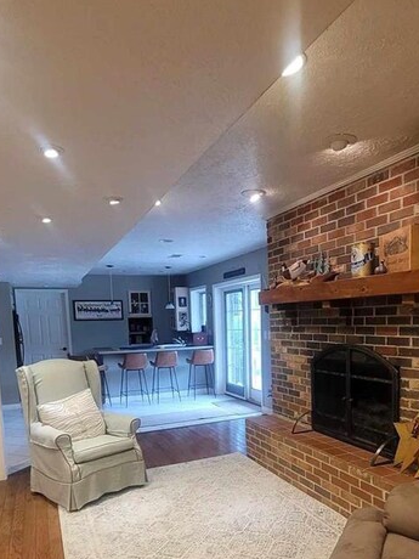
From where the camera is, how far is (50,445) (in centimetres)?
297

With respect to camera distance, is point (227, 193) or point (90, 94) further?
point (227, 193)

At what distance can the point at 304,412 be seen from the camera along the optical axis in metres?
3.45

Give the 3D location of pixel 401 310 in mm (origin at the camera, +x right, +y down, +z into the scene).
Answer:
(1242, 218, 2592)

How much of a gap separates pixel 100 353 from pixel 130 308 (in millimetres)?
1618

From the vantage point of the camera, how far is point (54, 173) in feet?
7.69

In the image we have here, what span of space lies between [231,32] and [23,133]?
1.03 m

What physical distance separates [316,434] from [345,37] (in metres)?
2.68

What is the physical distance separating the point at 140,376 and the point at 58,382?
4022 mm

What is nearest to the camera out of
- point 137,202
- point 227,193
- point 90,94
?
point 90,94

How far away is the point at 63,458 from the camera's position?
9.42 feet

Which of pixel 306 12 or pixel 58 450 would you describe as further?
pixel 58 450

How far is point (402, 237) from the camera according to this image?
2.51 metres

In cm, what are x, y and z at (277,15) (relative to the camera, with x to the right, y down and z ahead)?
(17, -62, 117)

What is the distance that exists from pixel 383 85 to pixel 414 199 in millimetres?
900

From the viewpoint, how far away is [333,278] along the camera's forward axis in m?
3.09

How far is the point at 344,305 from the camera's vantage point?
3118 millimetres

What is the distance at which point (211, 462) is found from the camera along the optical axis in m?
3.68

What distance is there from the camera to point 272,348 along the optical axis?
159 inches

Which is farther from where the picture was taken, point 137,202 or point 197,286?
point 197,286

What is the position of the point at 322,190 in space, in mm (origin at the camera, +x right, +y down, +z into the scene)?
(897, -646, 3401)

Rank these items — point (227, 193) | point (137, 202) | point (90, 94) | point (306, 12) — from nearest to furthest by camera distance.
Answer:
point (306, 12) < point (90, 94) < point (137, 202) < point (227, 193)

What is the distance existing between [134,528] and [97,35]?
101 inches
